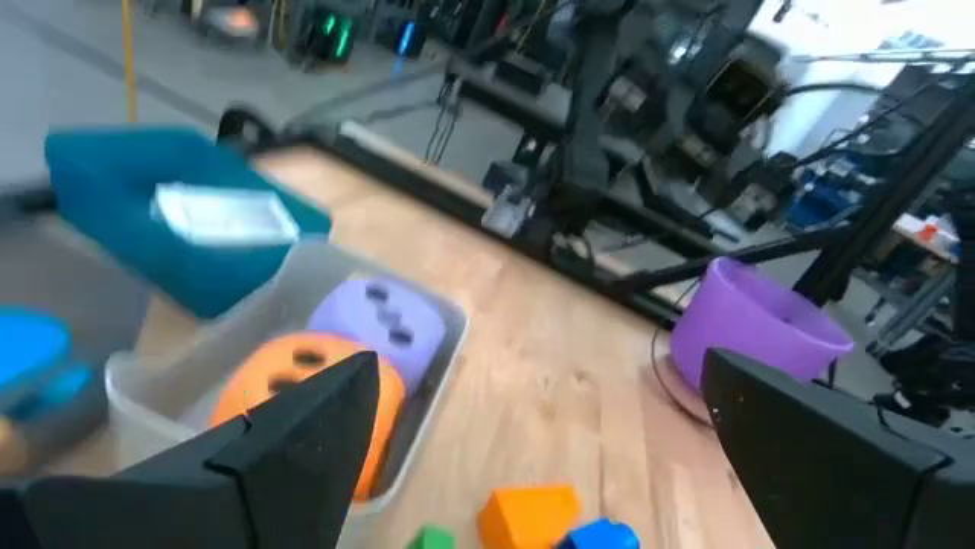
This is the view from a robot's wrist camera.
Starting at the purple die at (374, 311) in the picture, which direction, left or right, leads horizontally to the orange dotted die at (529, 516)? Right
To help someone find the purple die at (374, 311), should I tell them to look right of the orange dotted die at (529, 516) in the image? No
